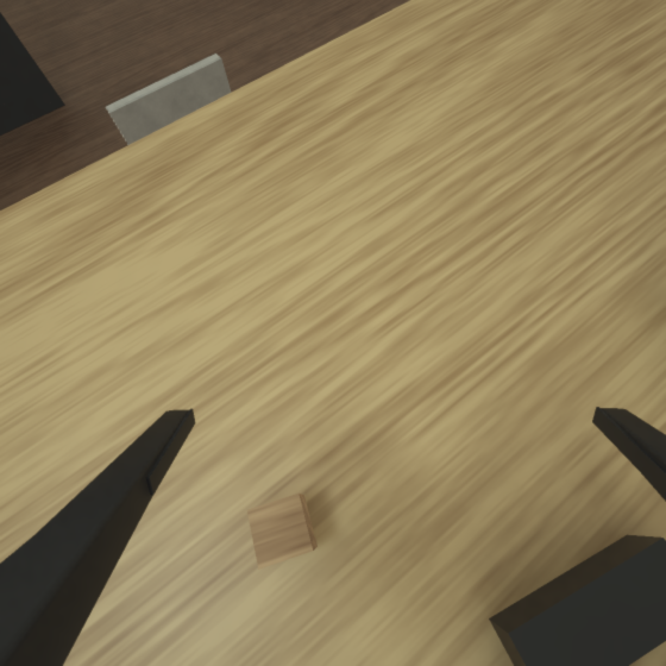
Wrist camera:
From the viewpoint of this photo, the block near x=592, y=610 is 129 millimetres away.
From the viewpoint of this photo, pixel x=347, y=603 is 150 millimetres away.
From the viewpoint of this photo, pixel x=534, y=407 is 178 millimetres away.
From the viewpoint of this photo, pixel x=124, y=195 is 241 millimetres away.
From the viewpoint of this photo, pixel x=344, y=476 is 169 millimetres away.
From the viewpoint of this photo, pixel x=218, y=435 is 178 millimetres away.
